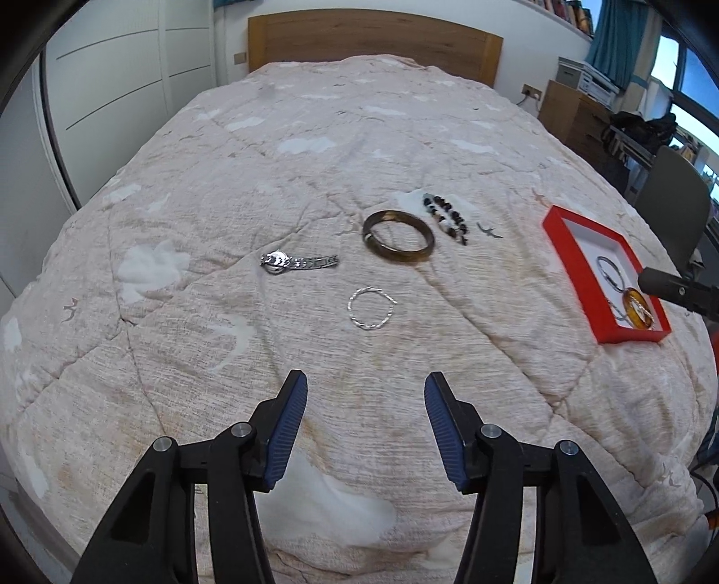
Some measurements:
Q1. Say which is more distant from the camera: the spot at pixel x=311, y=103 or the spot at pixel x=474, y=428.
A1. the spot at pixel x=311, y=103

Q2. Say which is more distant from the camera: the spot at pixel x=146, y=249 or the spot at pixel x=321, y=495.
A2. the spot at pixel x=146, y=249

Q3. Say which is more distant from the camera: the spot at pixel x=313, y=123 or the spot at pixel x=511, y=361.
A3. the spot at pixel x=313, y=123

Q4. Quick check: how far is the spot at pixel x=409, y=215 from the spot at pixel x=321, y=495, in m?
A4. approximately 0.281 meters

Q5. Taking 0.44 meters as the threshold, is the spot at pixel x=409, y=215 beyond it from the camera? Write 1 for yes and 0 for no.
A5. 0

